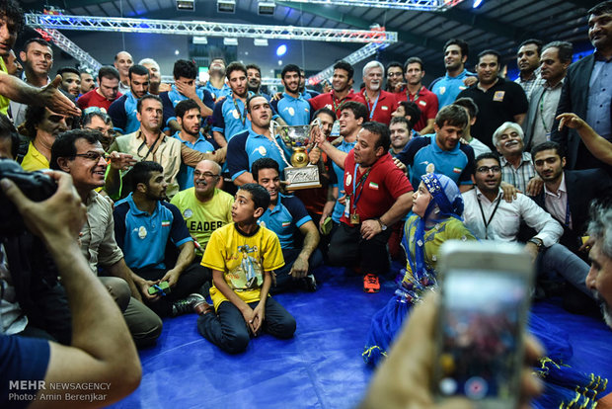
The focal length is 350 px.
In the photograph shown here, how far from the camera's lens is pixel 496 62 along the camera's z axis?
4.12 metres

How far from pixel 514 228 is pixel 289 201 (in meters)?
2.18

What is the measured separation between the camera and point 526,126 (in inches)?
165

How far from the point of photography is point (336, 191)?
4.30m

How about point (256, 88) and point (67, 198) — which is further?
point (256, 88)

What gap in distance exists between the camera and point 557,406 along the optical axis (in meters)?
1.75

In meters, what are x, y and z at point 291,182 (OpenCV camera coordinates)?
(-0.15, -0.23, 3.64)

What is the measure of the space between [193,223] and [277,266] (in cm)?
116

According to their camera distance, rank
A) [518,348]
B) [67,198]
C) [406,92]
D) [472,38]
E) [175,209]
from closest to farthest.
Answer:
[518,348] < [67,198] < [175,209] < [406,92] < [472,38]

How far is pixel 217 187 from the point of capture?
3998 mm

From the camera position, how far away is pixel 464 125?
11.4 ft

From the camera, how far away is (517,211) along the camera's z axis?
317 cm

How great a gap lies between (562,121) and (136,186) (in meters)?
3.48

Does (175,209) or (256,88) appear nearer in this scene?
(175,209)

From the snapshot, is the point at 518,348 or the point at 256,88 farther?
the point at 256,88

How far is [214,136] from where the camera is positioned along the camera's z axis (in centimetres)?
454

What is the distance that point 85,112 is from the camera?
3553 millimetres

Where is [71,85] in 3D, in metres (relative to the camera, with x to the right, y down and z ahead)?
(-3.38, -1.71, 5.02)

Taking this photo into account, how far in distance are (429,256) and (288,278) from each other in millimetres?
1491

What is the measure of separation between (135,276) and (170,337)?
0.60m

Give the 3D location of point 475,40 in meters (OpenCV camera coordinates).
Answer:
(6.65, -6.42, 13.70)

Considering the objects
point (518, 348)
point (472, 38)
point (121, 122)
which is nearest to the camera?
point (518, 348)

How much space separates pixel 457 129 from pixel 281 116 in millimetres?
2271
